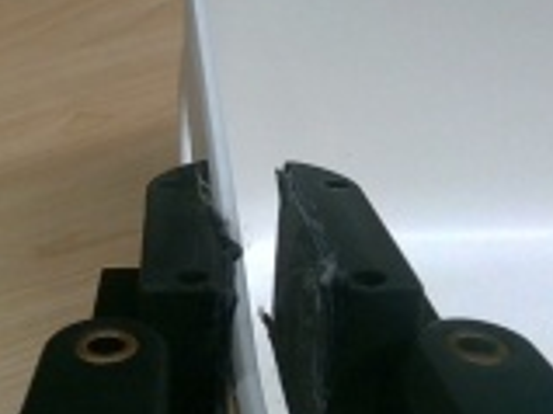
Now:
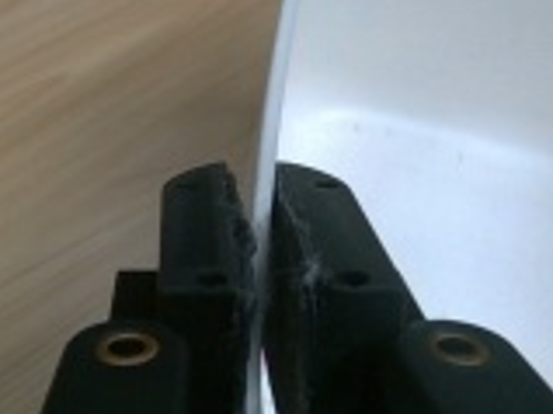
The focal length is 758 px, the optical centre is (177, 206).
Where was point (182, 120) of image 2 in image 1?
hidden
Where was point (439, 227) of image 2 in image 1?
out of view
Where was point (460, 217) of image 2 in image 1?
out of view
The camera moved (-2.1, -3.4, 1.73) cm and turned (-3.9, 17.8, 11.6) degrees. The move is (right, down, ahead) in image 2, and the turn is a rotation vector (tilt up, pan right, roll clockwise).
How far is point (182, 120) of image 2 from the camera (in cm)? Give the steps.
In image 1: hidden, so can't triangulate
Depth by eye ≈ 30.9 cm
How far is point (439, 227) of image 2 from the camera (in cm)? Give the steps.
In image 1: out of view, so can't triangulate
Depth by eye ≈ 27.1 cm
